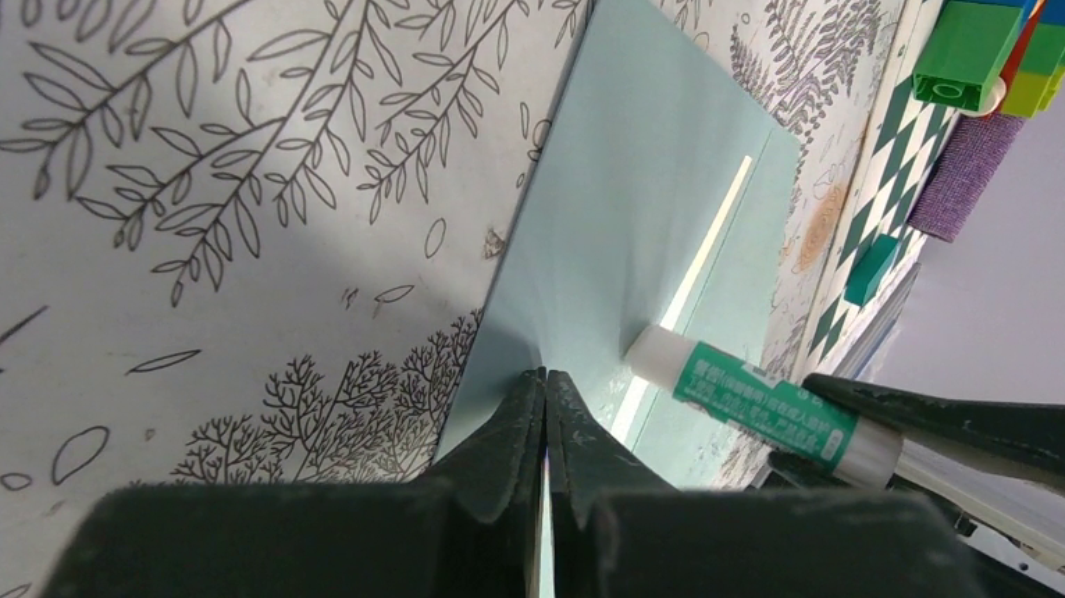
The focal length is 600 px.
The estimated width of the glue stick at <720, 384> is 0.6 inches.
